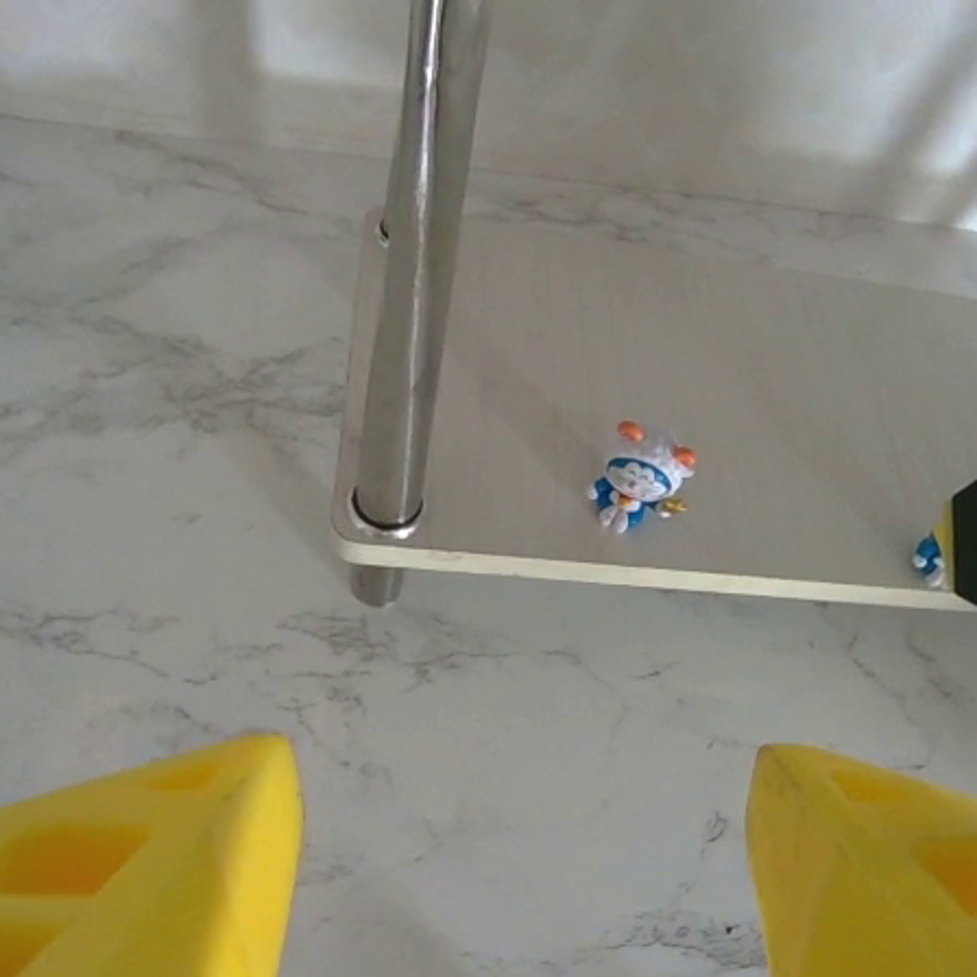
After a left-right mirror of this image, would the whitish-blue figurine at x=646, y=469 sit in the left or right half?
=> left
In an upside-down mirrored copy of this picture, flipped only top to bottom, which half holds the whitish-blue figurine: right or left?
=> right
